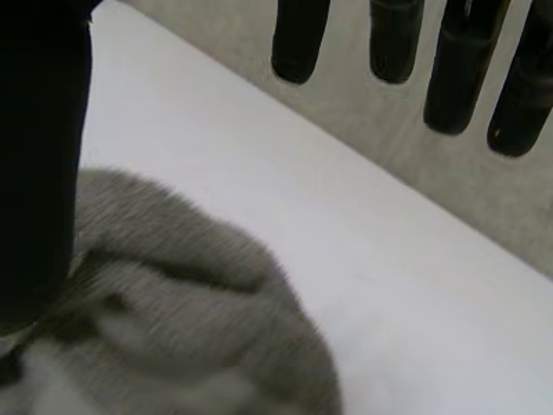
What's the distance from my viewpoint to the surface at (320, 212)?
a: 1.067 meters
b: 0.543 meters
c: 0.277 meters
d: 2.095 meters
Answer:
b
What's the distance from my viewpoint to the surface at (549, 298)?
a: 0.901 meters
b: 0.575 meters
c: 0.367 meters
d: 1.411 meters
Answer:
b
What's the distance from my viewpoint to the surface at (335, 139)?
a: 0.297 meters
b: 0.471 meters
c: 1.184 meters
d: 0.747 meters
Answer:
d
